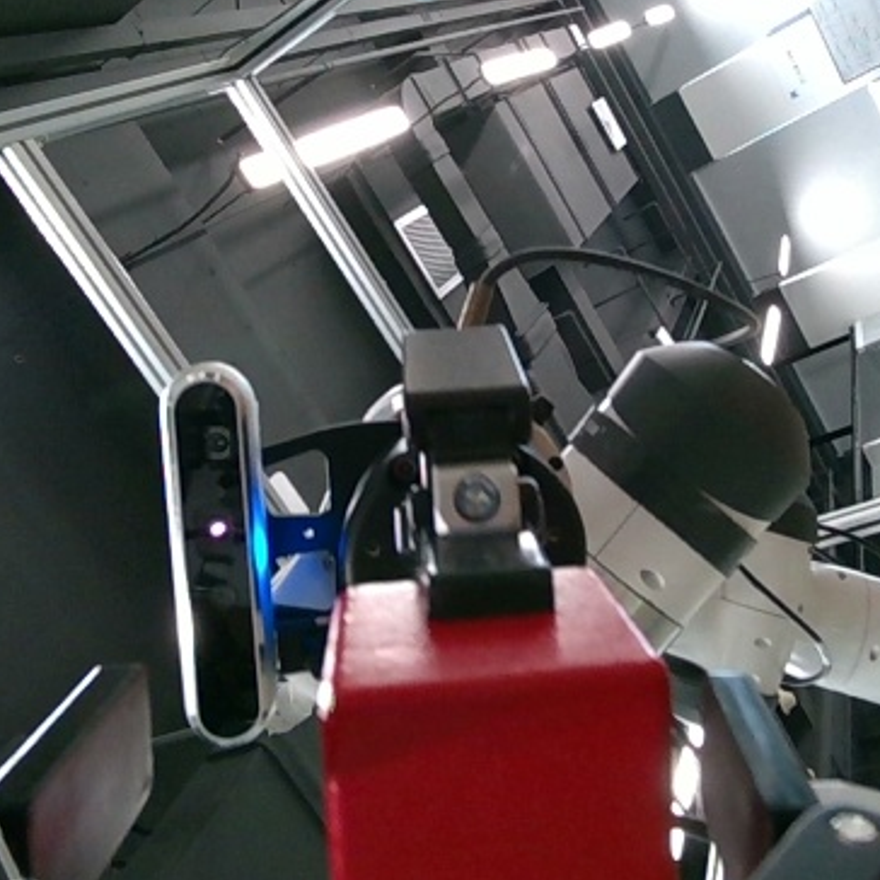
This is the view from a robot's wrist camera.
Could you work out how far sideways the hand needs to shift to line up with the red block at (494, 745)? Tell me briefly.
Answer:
1.0 centimetres right or so.
